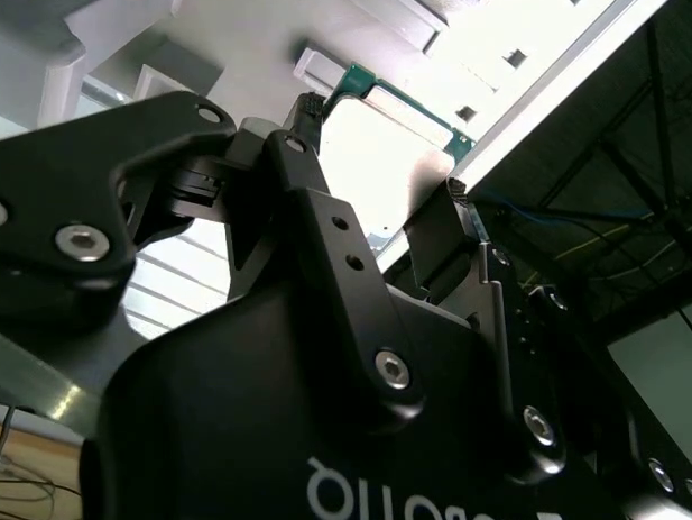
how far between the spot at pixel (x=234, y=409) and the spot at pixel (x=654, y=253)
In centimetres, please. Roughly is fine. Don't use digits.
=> One hundred seventy-one centimetres.
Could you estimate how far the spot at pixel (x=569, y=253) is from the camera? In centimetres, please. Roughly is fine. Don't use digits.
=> One hundred forty-three centimetres.
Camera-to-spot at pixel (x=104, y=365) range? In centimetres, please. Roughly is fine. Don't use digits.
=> Six centimetres.
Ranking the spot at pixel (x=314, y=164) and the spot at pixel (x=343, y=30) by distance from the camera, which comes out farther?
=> The spot at pixel (x=343, y=30).
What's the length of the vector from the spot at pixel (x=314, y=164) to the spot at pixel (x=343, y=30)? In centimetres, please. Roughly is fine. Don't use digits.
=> Sixteen centimetres.
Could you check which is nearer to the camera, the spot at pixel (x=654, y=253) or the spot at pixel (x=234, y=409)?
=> The spot at pixel (x=234, y=409).
